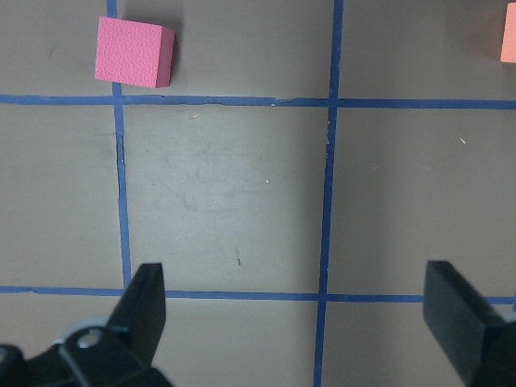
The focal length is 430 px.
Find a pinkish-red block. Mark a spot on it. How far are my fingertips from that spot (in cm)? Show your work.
Where the fingertips would meet: pixel (294, 268), depth ≈ 15.9 cm
Pinkish-red block: pixel (135, 50), depth ≈ 41.6 cm
Ahead = object depth − fingertip depth = 41.6 − 15.9 = 25.7 cm
Right of the fingertips ≈ -13.4 cm
Down from the fingertips ≈ -14.7 cm
Straight-line distance = √(ahead² + right² + down²) = √(25.7² + (-13.4)² + (-14.7)²) = 32.5 cm
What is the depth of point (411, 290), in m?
0.54
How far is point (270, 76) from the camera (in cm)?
48.1
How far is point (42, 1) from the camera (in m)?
0.47
